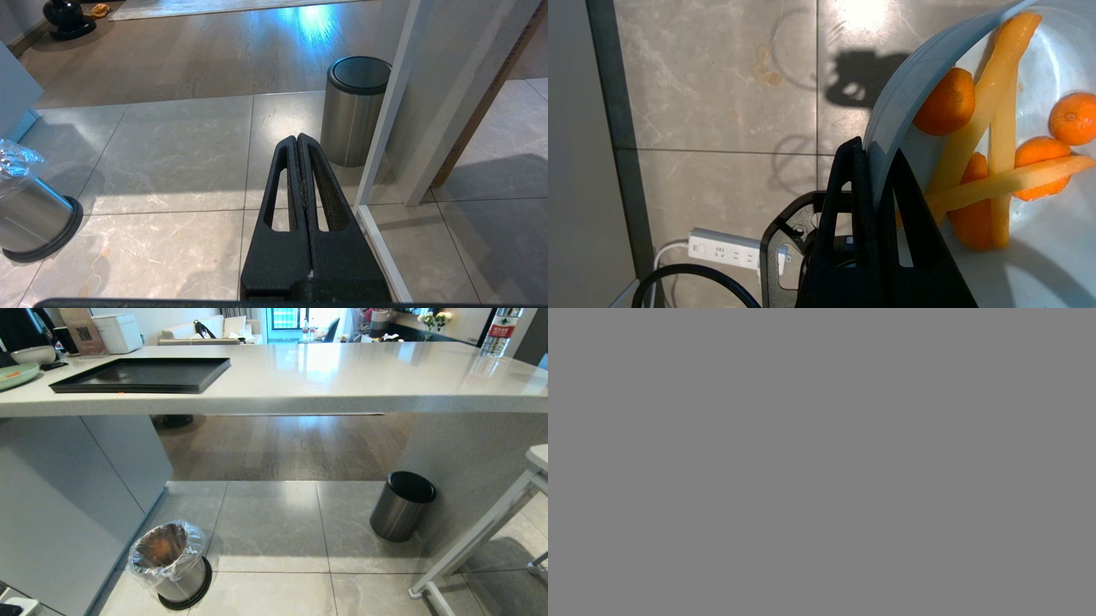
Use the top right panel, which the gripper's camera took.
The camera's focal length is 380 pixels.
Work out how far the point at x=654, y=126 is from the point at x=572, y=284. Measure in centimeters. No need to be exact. As the crow flies, the point at x=654, y=126 to the point at x=572, y=284 is 32 cm.
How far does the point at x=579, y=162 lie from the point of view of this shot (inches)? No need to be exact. The depth of the point at x=579, y=162 is 24 in.
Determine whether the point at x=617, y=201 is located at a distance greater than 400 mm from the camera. Yes
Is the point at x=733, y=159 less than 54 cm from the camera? No
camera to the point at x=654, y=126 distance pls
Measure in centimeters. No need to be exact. From the viewpoint of this photo, the point at x=654, y=126 is 77 cm away.
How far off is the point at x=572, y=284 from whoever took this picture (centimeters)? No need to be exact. The point at x=572, y=284 has a depth from the camera of 59 cm.
